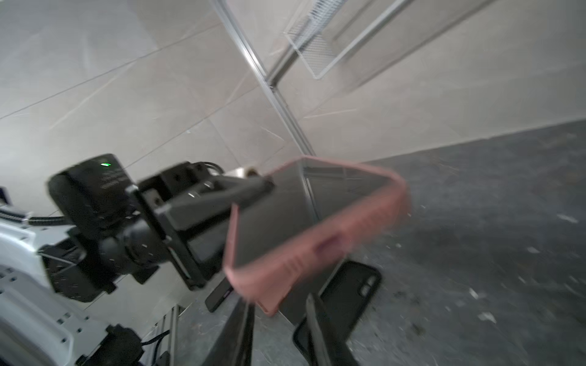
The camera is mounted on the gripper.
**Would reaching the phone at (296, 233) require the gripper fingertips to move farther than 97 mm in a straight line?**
No.

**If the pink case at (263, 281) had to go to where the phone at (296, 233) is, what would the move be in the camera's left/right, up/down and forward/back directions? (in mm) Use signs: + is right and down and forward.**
(+11, -12, +10)

